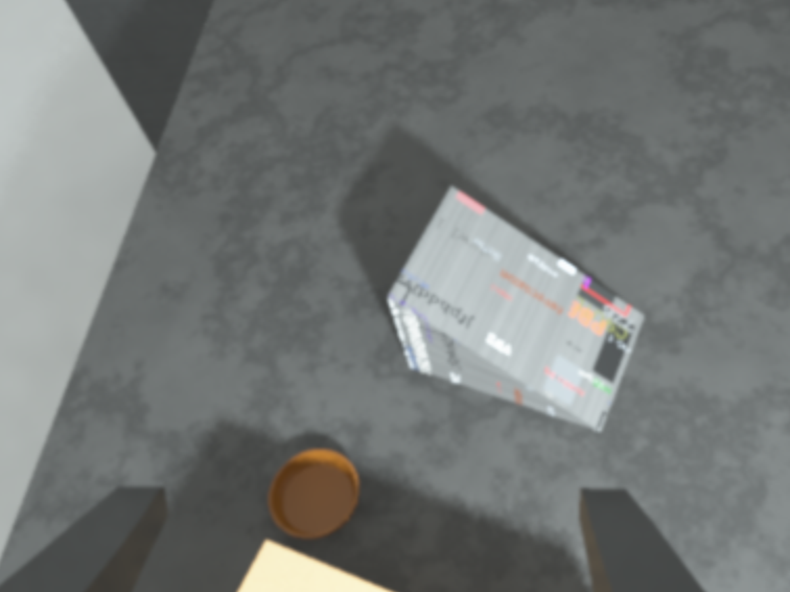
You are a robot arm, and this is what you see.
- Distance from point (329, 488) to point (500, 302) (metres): 0.149
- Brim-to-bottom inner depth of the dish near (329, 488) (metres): 0.009
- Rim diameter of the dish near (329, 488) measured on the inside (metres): 0.050
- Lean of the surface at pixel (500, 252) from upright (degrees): 58
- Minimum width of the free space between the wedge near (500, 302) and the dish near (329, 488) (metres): 0.075
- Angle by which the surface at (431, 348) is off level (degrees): 90
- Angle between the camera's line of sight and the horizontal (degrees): 53
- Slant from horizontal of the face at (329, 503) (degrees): 0
